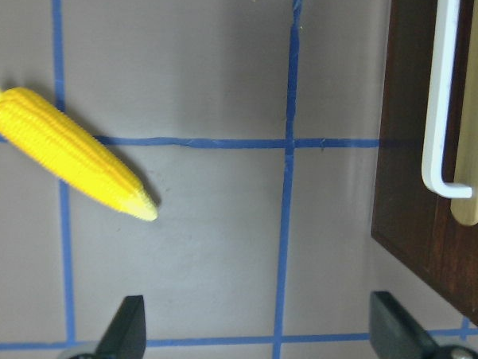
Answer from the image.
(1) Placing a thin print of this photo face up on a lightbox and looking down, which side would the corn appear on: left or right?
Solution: Left.
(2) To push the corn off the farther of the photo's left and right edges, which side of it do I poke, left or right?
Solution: Left.
